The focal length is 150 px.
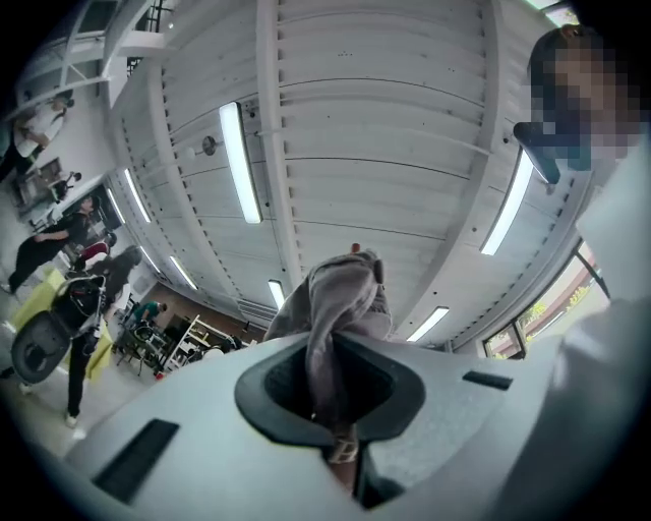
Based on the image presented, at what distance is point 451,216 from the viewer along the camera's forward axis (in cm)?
133.5

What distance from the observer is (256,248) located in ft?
7.647

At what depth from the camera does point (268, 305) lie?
3.488 metres

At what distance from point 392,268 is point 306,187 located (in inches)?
57.91

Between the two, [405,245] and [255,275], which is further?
[255,275]

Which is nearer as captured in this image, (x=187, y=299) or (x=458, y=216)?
(x=458, y=216)

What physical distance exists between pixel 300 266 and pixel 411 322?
2357 mm

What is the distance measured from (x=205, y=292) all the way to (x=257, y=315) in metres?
2.120

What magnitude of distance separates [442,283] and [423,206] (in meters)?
1.273

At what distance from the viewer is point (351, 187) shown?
1.443 m

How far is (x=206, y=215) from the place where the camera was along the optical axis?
6.910 feet

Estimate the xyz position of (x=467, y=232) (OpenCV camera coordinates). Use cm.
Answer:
(142.1, -26.0, 120.8)

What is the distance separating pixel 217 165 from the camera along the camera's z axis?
5.004 feet

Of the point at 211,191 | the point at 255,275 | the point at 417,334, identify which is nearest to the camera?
the point at 211,191

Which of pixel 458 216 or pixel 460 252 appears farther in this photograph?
pixel 460 252

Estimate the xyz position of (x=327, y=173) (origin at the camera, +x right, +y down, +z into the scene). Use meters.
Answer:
(0.013, -0.841, 1.405)

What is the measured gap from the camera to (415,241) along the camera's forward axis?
64.40 inches

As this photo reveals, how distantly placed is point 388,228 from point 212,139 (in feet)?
6.601

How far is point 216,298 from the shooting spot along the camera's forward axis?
13.393ft

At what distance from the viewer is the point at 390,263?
192.1 centimetres

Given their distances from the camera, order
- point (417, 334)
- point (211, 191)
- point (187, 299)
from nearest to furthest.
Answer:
1. point (211, 191)
2. point (417, 334)
3. point (187, 299)

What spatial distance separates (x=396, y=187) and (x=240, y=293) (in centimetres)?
394.6

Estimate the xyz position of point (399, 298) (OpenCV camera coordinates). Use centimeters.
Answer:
(120.1, 66.0, 232.7)
